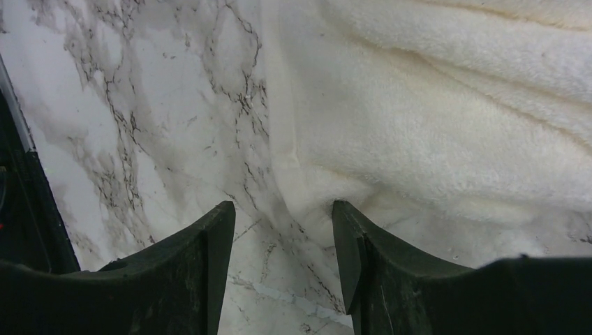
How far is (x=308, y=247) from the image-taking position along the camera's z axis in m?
0.171

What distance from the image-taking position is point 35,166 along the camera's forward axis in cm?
25.5

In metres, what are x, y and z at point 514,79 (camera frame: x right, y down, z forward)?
(0.077, -0.032, 0.107)

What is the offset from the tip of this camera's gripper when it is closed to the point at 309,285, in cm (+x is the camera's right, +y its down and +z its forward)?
(1.3, 4.7, 2.1)

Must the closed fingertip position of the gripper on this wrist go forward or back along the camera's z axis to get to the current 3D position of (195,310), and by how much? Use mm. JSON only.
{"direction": "back", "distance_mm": 60}

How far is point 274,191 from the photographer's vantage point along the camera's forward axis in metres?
0.180

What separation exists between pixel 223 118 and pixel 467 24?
140mm

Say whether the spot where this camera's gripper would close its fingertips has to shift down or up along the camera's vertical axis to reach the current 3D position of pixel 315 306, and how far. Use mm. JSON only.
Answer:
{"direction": "down", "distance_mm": 58}

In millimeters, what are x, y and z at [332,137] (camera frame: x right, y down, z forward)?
(16, -16, 145)

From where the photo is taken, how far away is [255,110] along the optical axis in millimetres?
187

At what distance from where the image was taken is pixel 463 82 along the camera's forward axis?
127 millimetres

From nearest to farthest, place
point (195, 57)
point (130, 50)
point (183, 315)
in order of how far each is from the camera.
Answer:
point (183, 315)
point (195, 57)
point (130, 50)

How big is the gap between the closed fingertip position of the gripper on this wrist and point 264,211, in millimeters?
35

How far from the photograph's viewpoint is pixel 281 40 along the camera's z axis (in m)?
0.179

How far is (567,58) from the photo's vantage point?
0.316 ft

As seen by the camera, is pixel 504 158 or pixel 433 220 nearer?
pixel 504 158

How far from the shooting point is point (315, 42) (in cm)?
16.4

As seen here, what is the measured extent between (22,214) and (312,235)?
24.9cm

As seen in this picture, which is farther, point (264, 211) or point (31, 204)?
point (31, 204)

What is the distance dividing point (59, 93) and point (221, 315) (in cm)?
22.6

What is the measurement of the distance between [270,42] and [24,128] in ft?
0.790

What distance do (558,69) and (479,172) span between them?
40mm

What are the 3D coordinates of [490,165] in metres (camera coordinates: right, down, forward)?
(0.067, -0.002, 0.104)

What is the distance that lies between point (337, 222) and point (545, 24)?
0.106m

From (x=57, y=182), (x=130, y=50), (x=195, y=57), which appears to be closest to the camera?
(x=195, y=57)

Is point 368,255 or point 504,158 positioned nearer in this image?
point 368,255

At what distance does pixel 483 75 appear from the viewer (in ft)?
0.393
